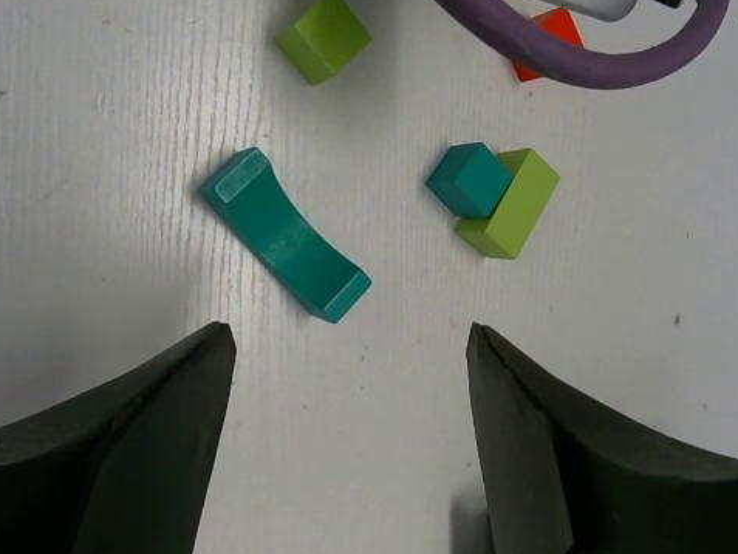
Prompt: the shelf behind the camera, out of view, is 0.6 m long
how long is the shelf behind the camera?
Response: the shelf is 0.6 m long.

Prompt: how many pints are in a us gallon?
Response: 8 pints

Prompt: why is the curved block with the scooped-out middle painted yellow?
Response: the curved block is actually teal, not yellow.

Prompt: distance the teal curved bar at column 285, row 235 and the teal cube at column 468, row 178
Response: 0.088m

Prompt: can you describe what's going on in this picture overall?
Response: a few coloured blocks are spread out on a pale, whitish surface, seen from between two dark gripper fingers. there are green, teal and red ones, including a curved piece. a purple curved thing pokes in at the top right.

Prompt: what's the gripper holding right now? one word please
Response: nothing

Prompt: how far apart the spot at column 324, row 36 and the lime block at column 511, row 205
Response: 0.117m

